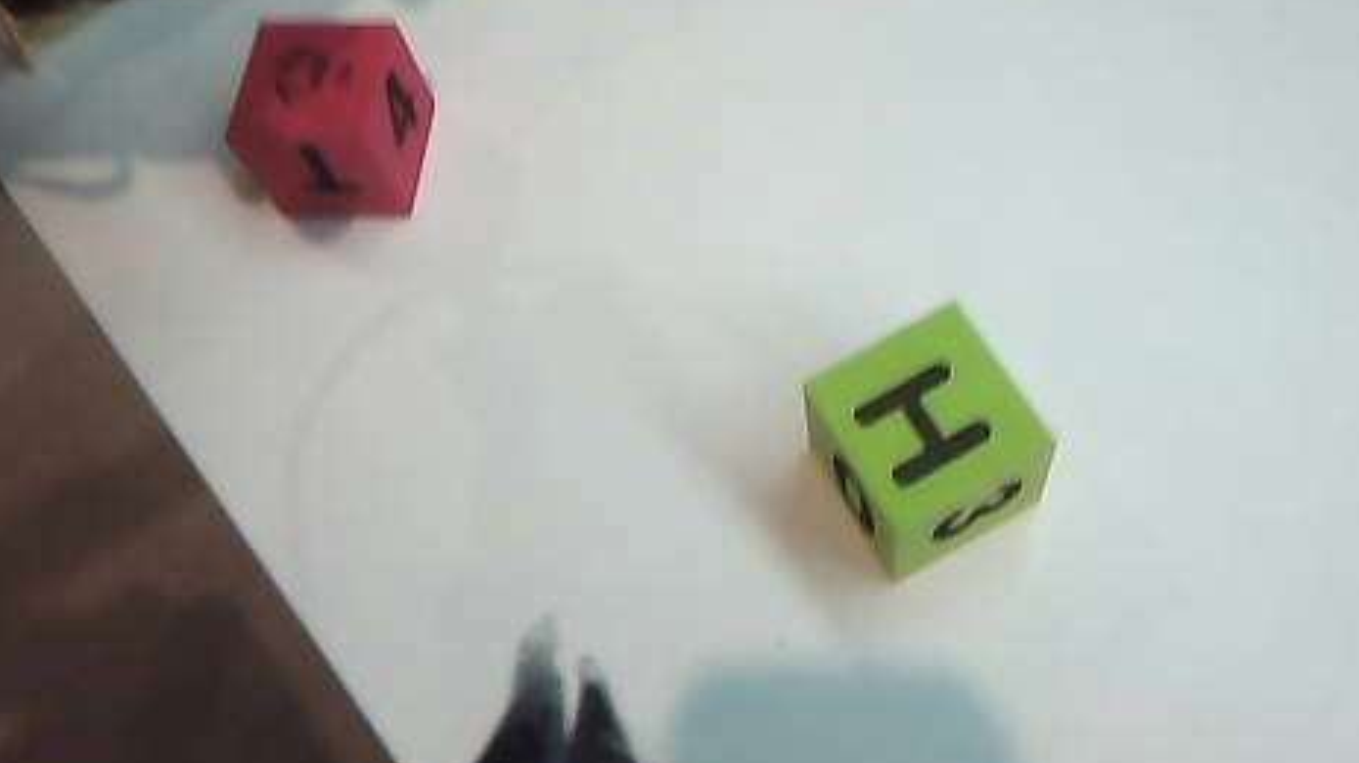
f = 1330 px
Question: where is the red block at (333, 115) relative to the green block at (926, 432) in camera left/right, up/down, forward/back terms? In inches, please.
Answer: 7.3 left, 3.6 up, 3.1 forward

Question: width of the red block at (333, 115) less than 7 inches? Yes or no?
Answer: Yes.

